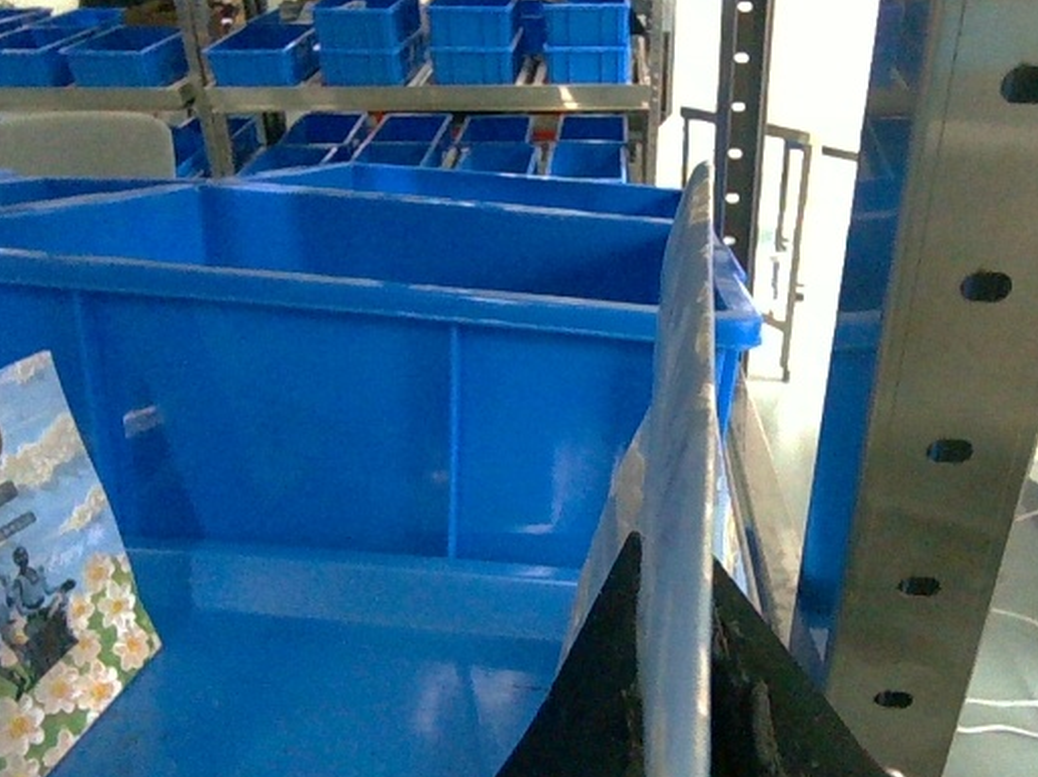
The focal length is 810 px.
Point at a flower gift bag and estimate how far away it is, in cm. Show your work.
Position in the image: (41, 626)
Endpoints: (45, 354), (45, 773)
Size in the image = 773 - 354 = 419 px
Actual size ≈ 17.3 cm
Distance = focal length × actual size / size in the image = 810 × 17.3 / 419 = 33.4 cm
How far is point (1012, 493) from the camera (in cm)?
23.5
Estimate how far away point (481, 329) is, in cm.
39.1
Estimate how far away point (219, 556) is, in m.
0.434
